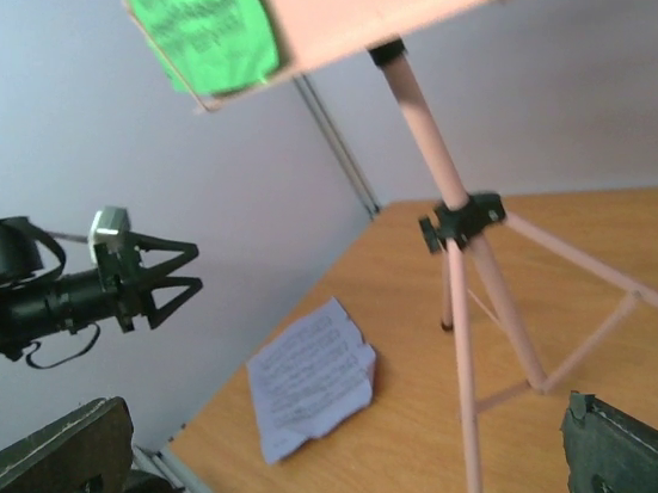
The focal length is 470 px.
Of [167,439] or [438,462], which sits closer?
[438,462]

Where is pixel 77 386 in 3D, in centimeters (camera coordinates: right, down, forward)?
(-42.0, 23.3, 78.5)

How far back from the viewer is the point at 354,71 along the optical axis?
3.083 feet

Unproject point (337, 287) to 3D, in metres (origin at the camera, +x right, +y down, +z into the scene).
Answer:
(0.017, 0.081, 0.940)

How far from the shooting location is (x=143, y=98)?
83.1cm

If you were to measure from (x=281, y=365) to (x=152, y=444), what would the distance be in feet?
0.968

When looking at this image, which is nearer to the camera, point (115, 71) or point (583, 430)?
point (583, 430)

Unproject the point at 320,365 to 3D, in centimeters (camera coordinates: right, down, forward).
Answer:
(-1.3, 19.5, 76.4)

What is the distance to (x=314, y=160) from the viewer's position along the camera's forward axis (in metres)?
1.072

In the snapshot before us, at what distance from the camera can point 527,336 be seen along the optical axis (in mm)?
444

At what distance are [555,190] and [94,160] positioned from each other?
0.790 meters

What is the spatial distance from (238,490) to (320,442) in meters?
0.134

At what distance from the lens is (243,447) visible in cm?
70.8

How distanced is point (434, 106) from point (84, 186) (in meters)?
0.624

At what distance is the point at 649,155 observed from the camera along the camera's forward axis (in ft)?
2.216

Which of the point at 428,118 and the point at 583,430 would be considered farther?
the point at 428,118

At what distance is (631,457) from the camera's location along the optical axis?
7.0 cm

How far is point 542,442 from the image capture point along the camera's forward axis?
1.561 ft

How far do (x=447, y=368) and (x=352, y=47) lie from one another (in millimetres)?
483

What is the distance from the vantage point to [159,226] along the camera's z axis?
0.857 meters

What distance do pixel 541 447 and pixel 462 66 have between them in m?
0.594

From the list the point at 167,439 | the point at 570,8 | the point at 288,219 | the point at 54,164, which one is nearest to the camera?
the point at 570,8

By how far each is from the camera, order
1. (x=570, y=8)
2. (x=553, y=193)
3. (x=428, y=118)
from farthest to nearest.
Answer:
(x=553, y=193) > (x=570, y=8) > (x=428, y=118)
